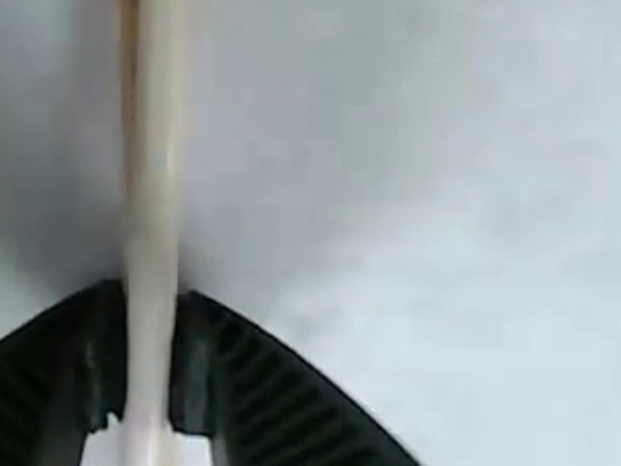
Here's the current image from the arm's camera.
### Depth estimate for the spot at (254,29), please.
4.1 inches.

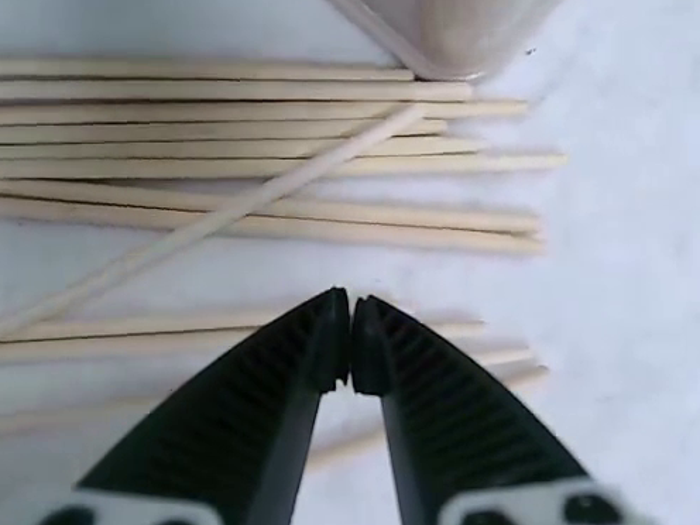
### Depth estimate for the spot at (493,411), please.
4.0 inches.

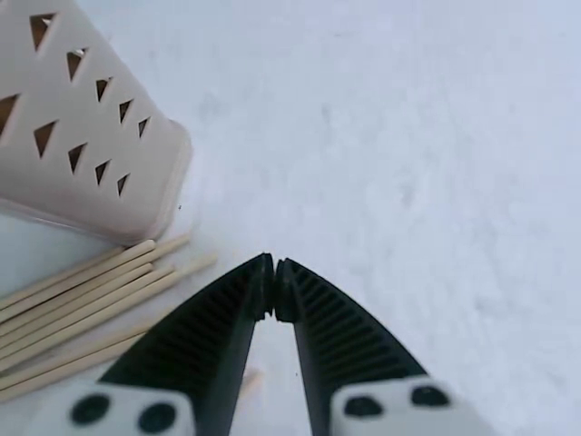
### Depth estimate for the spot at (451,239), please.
8.0 inches.

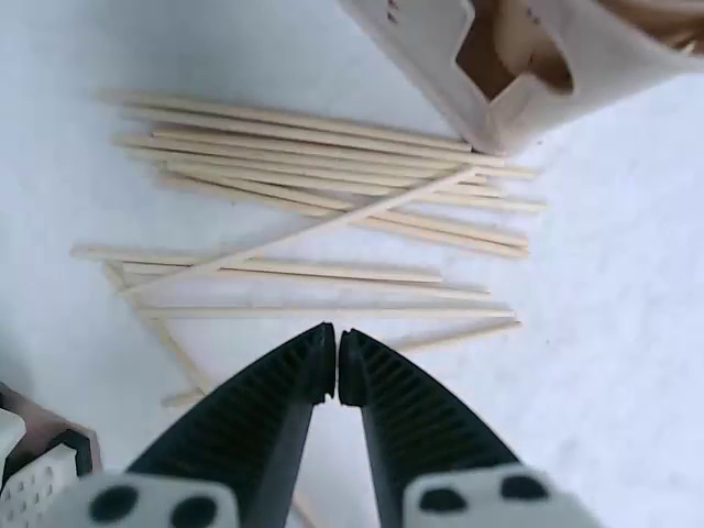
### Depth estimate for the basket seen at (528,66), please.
6.0 inches.

